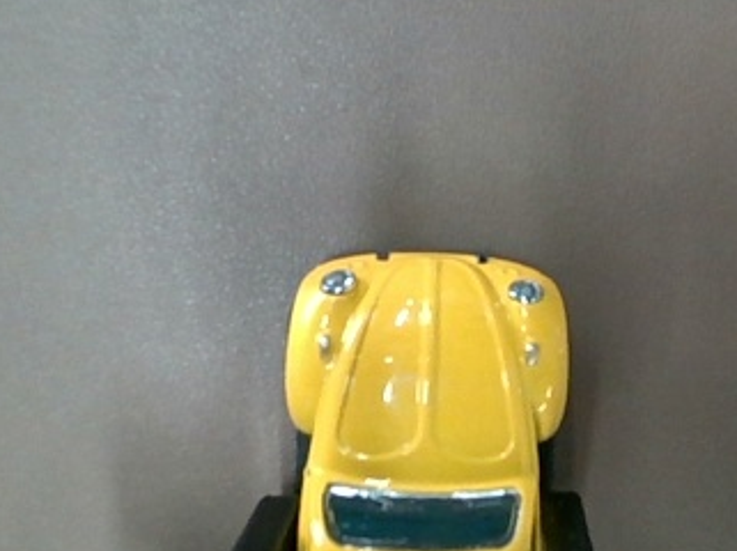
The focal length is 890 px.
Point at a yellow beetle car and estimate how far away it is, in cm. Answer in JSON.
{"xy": [428, 357], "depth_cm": 13.5}
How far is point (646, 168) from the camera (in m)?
0.17
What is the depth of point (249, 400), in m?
0.16
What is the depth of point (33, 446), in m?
0.16
